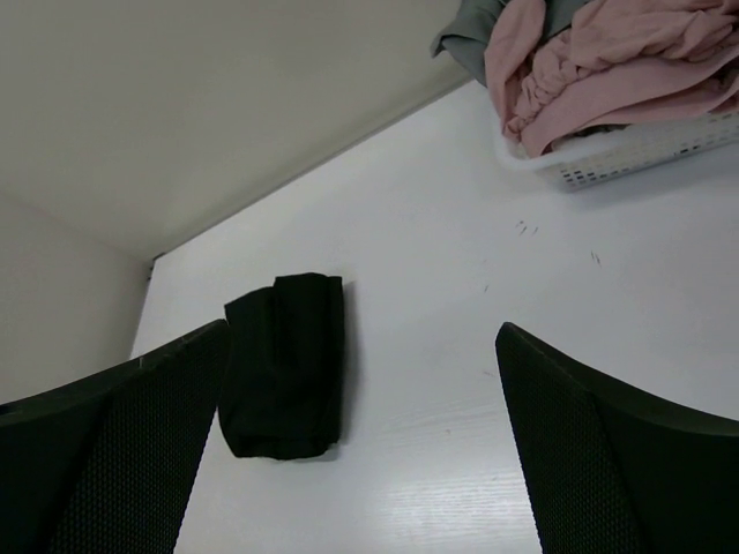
(1) Checking: how far is the spot at 460,151 from my camera right now? Answer in a sentence.
Solution: The range from the camera to the spot at 460,151 is 63.1 centimetres.
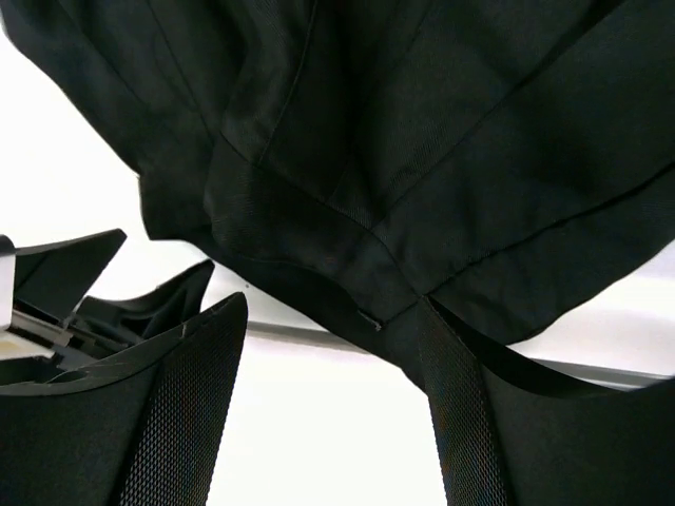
(2) Checking: how far is the spot at 277,465 from my camera right now? Answer in a sentence.
Solution: The range from the camera to the spot at 277,465 is 50.4 centimetres.
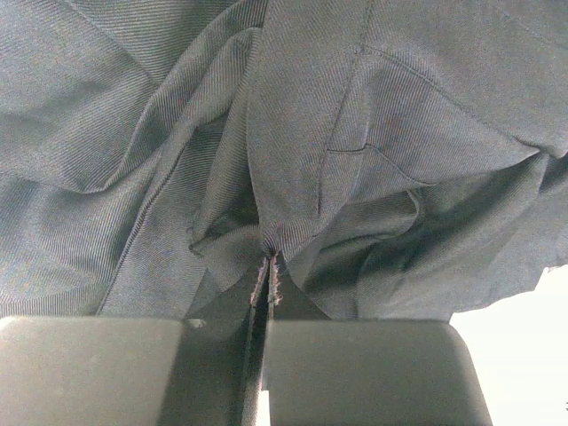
(3) Checking: how far is the spot at 442,272 from my camera right now? Answer in a sentence.
Solution: The range from the camera to the spot at 442,272 is 21.5 centimetres.
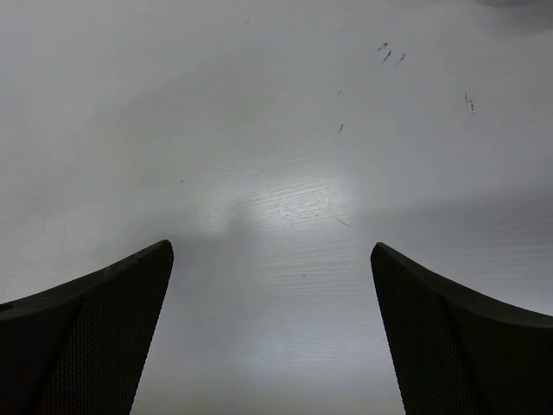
(4) Checking: how far is the spot at 524,36 from my camera right now? Answer in a sentence.
Solution: The range from the camera to the spot at 524,36 is 29.1 centimetres.
